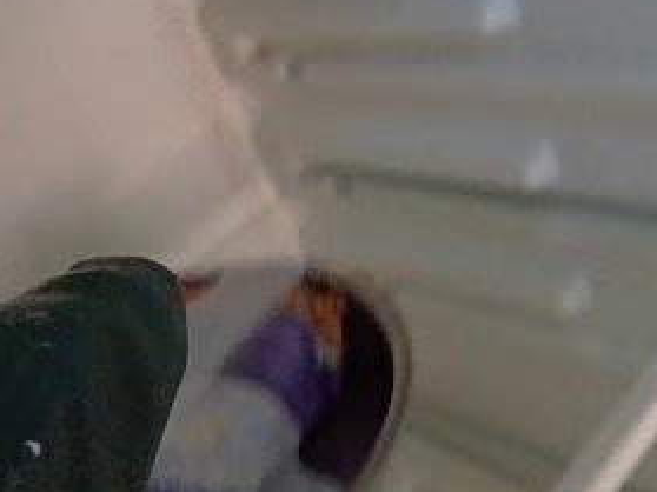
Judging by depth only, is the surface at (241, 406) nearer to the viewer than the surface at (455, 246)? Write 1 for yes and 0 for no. 1
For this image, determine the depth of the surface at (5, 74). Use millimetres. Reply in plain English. 384 mm, roughly.
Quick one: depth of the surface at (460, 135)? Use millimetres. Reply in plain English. I'd estimate 362 mm.
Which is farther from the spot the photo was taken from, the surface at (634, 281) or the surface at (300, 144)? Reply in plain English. The surface at (300, 144) is the more distant one.
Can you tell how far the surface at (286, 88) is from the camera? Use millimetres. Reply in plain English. Estimated at 418 mm.
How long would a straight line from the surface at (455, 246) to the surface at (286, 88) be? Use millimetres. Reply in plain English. Roughly 100 mm.
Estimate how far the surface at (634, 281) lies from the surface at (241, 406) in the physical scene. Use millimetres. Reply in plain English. Roughly 159 mm.
